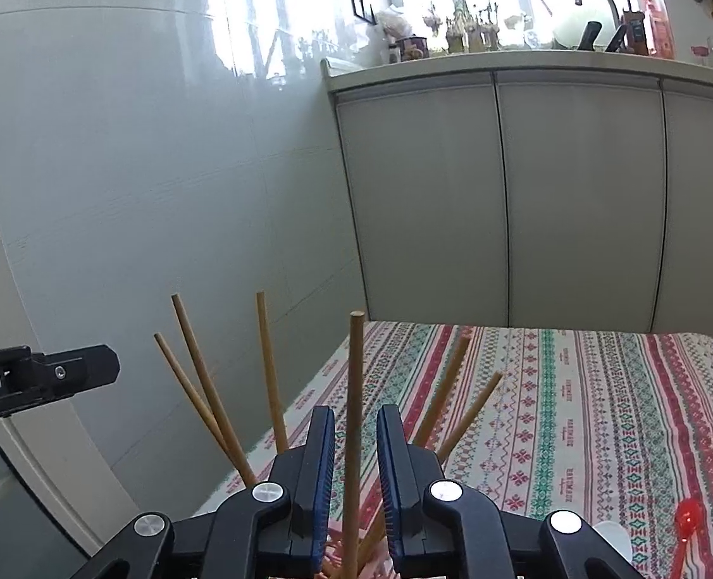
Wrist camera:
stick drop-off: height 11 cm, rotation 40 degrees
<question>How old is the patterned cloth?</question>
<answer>Can't tell from the photo.</answer>
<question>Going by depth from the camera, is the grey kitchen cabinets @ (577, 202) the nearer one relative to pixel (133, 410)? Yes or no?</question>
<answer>no</answer>
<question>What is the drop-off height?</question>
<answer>11 cm</answer>
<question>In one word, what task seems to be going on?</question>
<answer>Grasping</answer>
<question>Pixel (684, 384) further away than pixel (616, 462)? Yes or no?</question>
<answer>yes</answer>
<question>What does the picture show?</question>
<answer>A dark gripper is around one of several thin wooden sticks standing upright, with a colourful patterned cloth and grey panels behind.</answer>
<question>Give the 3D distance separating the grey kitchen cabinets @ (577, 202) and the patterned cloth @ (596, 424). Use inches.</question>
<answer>~24.3 inches</answer>
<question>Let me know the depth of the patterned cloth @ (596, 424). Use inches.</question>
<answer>~13.6 inches</answer>
